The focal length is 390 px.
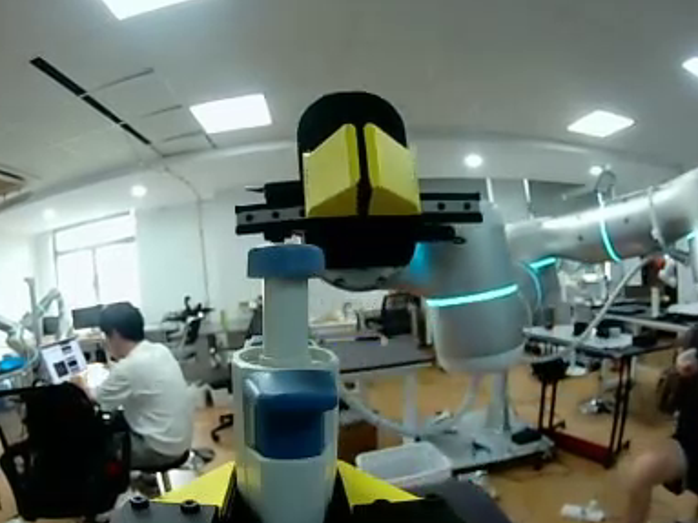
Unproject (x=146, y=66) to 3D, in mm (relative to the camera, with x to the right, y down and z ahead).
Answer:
(-1192, -1299, 1989)

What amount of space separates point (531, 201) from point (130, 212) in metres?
6.159

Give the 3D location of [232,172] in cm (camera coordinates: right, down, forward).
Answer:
(-131.5, -107.0, 429.3)

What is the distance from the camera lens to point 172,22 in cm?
165.2

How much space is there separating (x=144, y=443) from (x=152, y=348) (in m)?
0.470

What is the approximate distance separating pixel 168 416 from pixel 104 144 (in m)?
2.660

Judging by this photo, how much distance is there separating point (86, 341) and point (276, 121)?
11.499 feet

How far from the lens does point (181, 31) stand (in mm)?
1757

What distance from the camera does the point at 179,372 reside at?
172.8 centimetres

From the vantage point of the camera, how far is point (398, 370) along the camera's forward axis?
180.1cm

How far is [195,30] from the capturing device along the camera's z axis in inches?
70.18

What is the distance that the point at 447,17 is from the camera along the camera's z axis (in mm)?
1937

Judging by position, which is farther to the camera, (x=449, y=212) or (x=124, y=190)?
(x=124, y=190)

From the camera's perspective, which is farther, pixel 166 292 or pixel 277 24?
pixel 166 292

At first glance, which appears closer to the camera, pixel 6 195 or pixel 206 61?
pixel 206 61

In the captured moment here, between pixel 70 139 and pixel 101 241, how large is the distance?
110.89 inches

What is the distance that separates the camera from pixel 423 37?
7.156 ft

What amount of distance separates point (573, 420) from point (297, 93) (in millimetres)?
3342

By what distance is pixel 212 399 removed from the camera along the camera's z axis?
3484 mm

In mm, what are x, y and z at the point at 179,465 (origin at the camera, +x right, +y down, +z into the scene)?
(-820, 1003, 1585)

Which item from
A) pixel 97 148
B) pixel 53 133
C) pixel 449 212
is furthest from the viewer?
pixel 97 148

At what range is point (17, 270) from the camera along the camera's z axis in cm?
419.8

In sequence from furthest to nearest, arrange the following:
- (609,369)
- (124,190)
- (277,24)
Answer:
(124,190), (609,369), (277,24)
